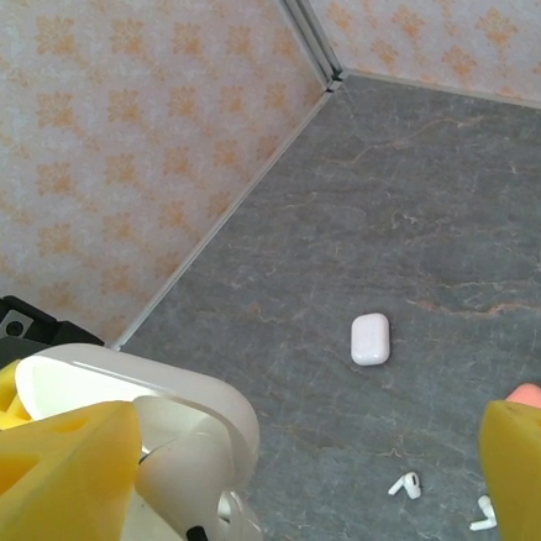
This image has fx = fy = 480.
For the fingers to line up with the earbud near x=410, y=484, the hand should shift 3.8 inches to the right.
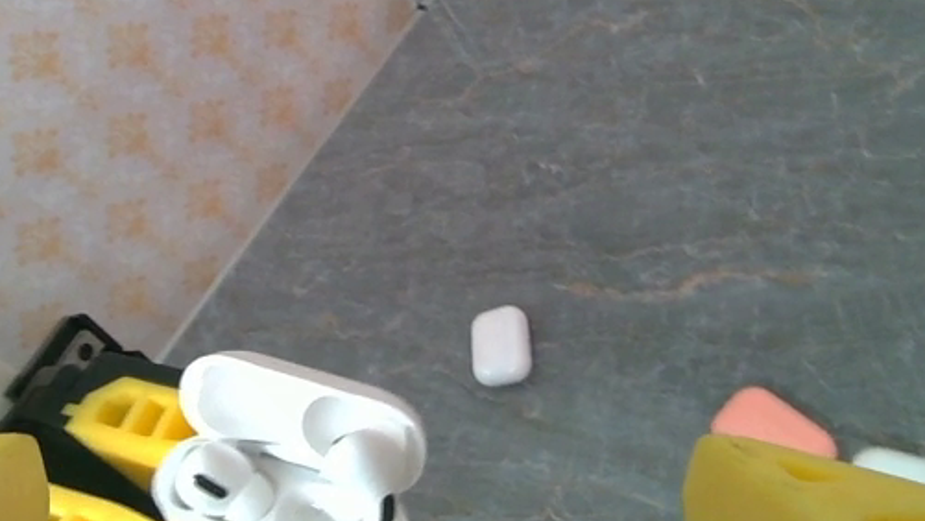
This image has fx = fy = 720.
For the fingers to line up with the white charging case near x=283, y=409, the hand should shift 0.7 inches to the left.
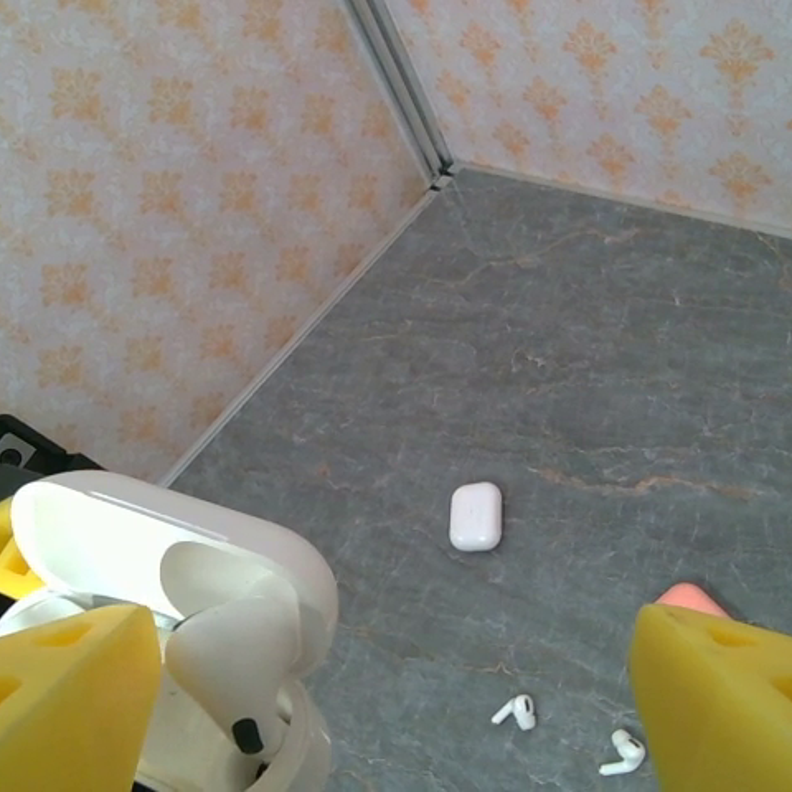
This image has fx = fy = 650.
For the fingers to line up with the white charging case near x=99, y=535, the hand should shift 1.8 inches to the left.
